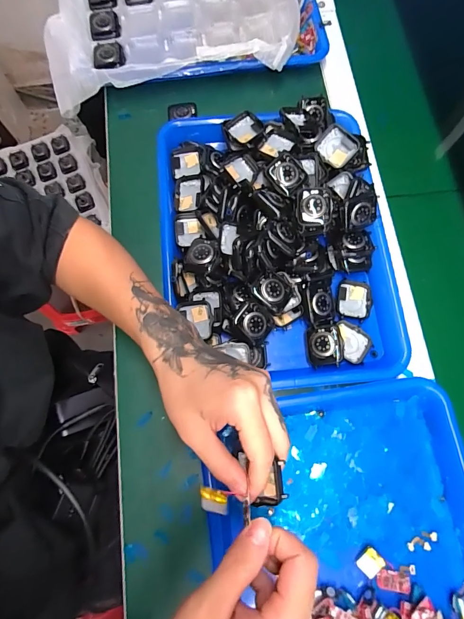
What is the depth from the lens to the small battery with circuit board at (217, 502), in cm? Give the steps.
Opposite edges: (199, 489), (230, 496)
Actual span parallel to the image plane: about 2.2 cm
Span in the image = sqrt((230 - 199)^2 + (496 - 489)^2) = 32 px
Focal length: about 350 px
Depth = focal length * actual span / span in the image = 350 * 2.2 / 32 = 24.1 cm
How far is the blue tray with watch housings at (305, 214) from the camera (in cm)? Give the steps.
Opposite edges: (305, 99), (305, 387)
Actual span parallel to the image plane: about 31.9 cm
Span in the image = 387 - 99 = 288 px
Depth = focal length * actual span / span in the image = 350 * 31.9 / 288 = 38.8 cm
